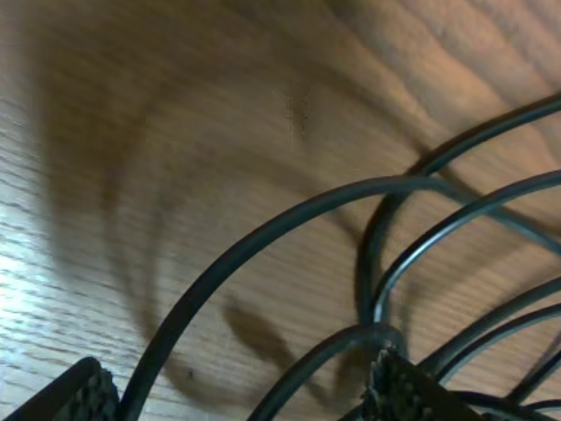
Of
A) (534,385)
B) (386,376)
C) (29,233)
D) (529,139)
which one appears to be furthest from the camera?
(534,385)

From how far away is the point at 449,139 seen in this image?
0.17 meters

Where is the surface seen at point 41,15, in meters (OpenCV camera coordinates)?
(-0.061, -0.049, 0.115)

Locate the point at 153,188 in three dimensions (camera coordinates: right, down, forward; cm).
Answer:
(-3.7, -0.6, 13.6)

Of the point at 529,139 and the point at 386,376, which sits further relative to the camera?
the point at 529,139

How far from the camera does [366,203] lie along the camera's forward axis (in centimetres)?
16.4

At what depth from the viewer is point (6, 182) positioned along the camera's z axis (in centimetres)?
12.2

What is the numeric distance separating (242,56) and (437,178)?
0.08 metres

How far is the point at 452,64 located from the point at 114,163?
114 millimetres

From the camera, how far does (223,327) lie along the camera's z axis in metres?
0.16

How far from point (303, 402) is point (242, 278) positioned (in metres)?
0.06

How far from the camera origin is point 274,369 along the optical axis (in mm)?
168

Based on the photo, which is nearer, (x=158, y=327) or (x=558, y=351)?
(x=158, y=327)

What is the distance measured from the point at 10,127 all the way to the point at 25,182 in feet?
0.05

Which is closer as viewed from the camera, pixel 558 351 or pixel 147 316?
pixel 147 316

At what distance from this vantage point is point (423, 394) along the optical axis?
0.08 m

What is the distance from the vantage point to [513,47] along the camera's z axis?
0.17 metres

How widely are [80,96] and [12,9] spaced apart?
0.03 m

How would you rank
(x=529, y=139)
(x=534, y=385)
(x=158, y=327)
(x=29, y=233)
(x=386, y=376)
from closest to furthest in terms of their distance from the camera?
(x=386, y=376)
(x=29, y=233)
(x=158, y=327)
(x=529, y=139)
(x=534, y=385)

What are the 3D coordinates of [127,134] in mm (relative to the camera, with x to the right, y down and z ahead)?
(-43, -21, 130)

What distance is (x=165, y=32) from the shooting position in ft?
0.42

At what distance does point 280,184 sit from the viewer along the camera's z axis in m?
0.15
